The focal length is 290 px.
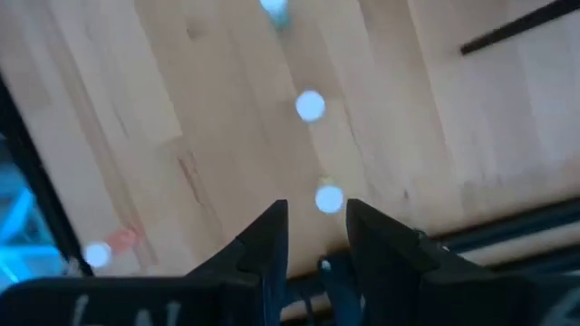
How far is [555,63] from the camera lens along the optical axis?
1.008ft

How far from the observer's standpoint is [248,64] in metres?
0.33

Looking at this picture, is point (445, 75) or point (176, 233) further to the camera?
point (176, 233)

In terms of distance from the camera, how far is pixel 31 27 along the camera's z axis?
342 millimetres

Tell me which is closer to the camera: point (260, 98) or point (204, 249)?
point (260, 98)

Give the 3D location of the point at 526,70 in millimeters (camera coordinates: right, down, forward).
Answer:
(254, -99, 310)

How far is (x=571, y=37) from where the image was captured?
303 millimetres

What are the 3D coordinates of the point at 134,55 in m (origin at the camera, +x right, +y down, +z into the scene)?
(-0.178, -0.124, 0.339)

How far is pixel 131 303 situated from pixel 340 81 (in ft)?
1.05

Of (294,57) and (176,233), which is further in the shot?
(176,233)

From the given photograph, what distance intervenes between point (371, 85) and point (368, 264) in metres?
0.28

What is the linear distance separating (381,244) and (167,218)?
34.4 centimetres

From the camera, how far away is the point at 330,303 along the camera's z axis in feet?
1.15

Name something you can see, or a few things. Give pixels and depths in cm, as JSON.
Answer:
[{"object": "bottle", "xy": [330, 199], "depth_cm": 28.3}]

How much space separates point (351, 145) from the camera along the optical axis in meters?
0.34

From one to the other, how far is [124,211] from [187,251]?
94mm

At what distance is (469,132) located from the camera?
1.064 ft

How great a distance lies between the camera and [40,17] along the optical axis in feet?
1.11
